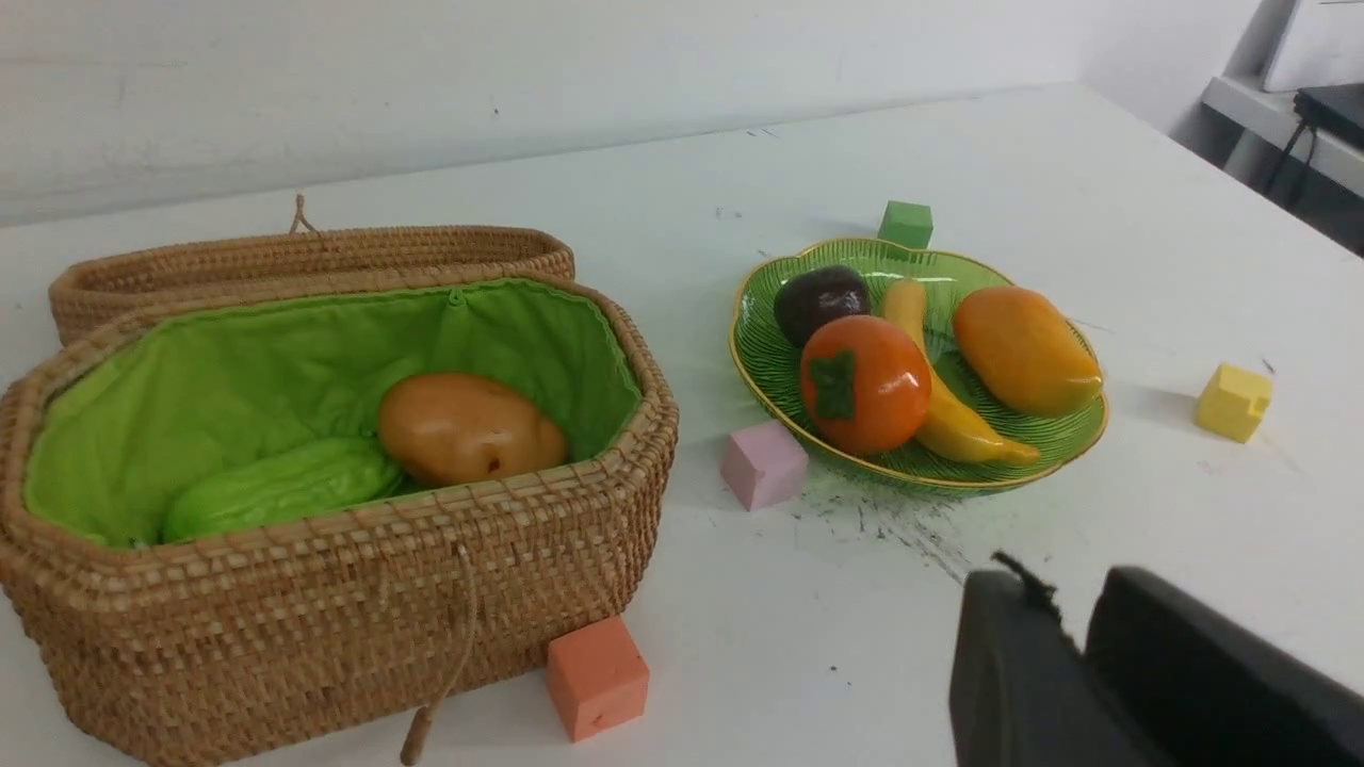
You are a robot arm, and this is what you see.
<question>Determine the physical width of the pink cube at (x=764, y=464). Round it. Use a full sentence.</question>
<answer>In reality, the pink cube at (x=764, y=464) is 5 centimetres wide.</answer>
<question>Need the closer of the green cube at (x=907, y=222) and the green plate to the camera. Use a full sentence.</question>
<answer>Comparing the green cube at (x=907, y=222) with the green plate, the nearer to the camera is the green plate.</answer>
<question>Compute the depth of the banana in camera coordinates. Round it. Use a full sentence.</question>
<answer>The banana appears at a camera distance of 56 centimetres.</answer>
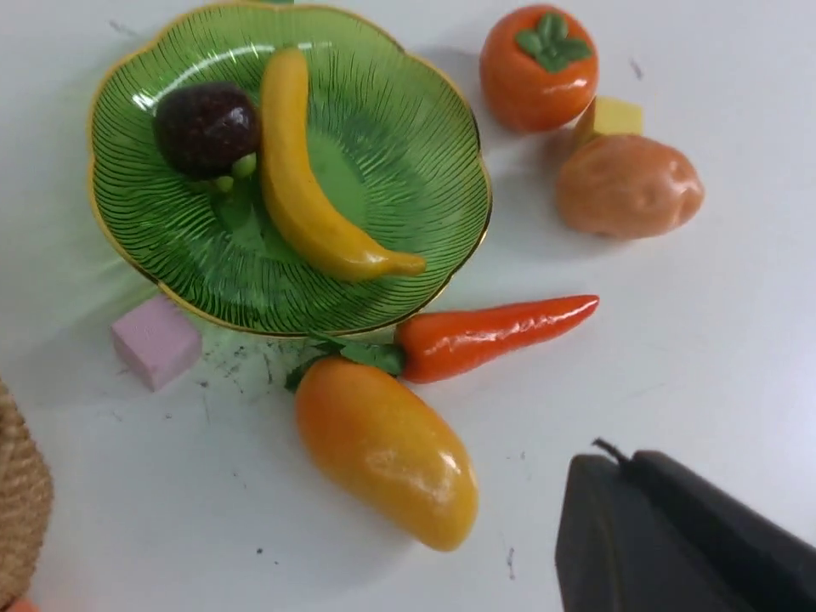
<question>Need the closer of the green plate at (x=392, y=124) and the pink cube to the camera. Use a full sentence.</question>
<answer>Comparing the green plate at (x=392, y=124) with the pink cube, the nearer to the camera is the pink cube.</answer>
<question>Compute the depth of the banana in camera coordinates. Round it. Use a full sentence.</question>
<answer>The banana appears at a camera distance of 44 centimetres.</answer>
